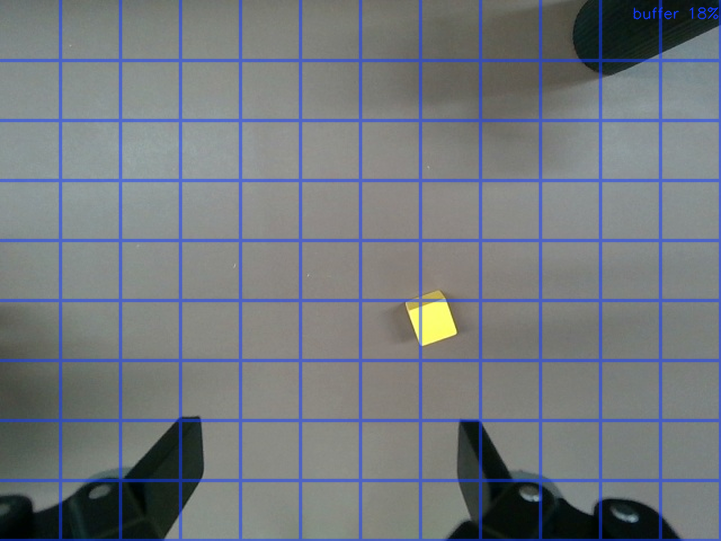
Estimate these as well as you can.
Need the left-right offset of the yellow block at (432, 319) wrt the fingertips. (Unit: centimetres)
Approximately 10.0 centimeters right.

